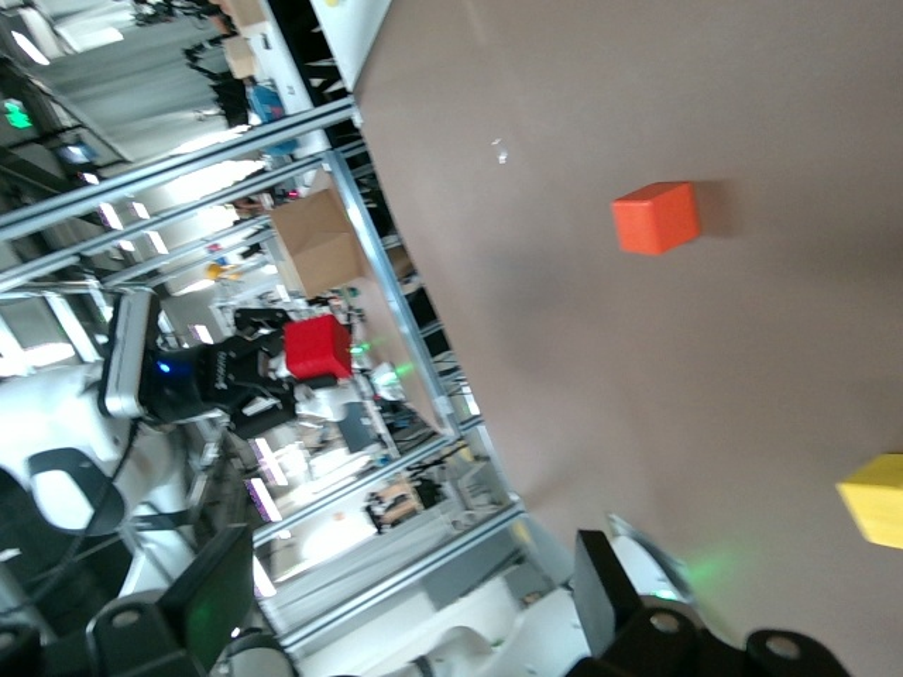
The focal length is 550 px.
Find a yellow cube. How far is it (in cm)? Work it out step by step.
Position in the image: (872, 490)
Opposite edges: (869, 463), (869, 540)
Size in pixels = 540 − 463 = 77 px
True size ≈ 5.5 cm
Depth = focal length × true size ÷ size in pixels = 550 × 5.5 ÷ 77 = 39.3 cm
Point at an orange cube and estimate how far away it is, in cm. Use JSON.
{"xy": [656, 217], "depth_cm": 45.7}
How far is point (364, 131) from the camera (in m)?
1.30
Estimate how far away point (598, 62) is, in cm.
49.8
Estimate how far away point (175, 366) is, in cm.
50.9
